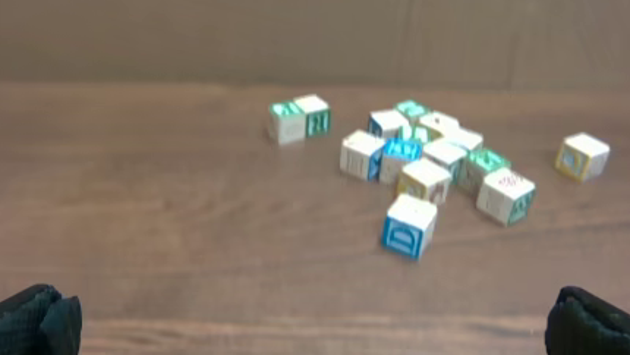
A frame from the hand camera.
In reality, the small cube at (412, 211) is 0.034 m wide.
